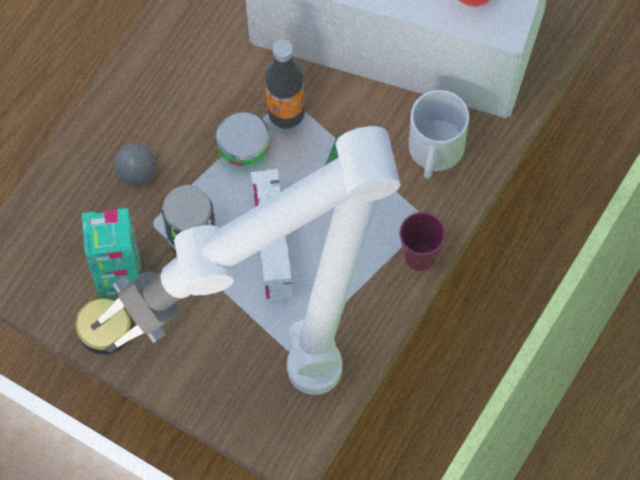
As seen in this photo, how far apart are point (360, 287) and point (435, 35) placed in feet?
1.356

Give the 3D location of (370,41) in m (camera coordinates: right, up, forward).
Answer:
(0.080, 0.313, 3.260)

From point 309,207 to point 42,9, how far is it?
5.663 feet

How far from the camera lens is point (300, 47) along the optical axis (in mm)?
3361

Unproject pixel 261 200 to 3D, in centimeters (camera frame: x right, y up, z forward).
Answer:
(-9.1, 6.1, 321.0)

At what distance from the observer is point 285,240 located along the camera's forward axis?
3185 mm

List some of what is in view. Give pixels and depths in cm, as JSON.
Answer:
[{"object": "bottle", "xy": [285, 87], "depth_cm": 321.7}, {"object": "box", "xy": [276, 251], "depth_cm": 317.9}]

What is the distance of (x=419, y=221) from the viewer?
3212 millimetres

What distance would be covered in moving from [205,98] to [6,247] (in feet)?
1.330

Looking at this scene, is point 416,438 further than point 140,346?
Yes

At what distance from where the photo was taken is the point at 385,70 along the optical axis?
3338 mm

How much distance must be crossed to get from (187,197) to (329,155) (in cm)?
26.7

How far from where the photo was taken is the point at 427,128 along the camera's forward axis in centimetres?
334.7

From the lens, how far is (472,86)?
10.794ft

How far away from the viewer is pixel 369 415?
3.803 metres

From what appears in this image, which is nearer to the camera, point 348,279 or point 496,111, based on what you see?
point 348,279

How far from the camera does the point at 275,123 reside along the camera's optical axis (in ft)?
10.983

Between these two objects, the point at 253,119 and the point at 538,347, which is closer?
the point at 538,347
